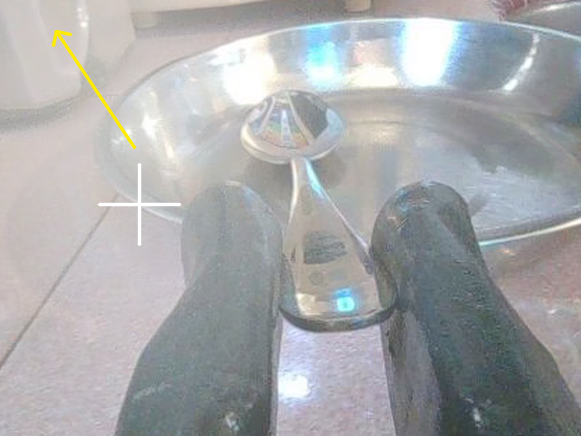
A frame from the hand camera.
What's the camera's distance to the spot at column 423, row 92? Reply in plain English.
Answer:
The spot at column 423, row 92 lies at roughly 248 millimetres from the camera.
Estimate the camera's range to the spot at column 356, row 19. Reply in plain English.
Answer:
The depth of the spot at column 356, row 19 is 255 millimetres.
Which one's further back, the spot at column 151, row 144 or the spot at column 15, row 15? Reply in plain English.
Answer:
Out of the spot at column 151, row 144 and the spot at column 15, row 15, the one further from the camera is the spot at column 15, row 15.
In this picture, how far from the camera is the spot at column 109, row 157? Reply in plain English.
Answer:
The z-distance from the camera to the spot at column 109, row 157 is 173 millimetres.
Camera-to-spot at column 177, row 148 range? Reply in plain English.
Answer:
From the viewpoint of this photo, the spot at column 177, row 148 is 217 millimetres away.
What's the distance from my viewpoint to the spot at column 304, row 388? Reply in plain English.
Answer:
The photo places the spot at column 304, row 388 at a depth of 133 millimetres.
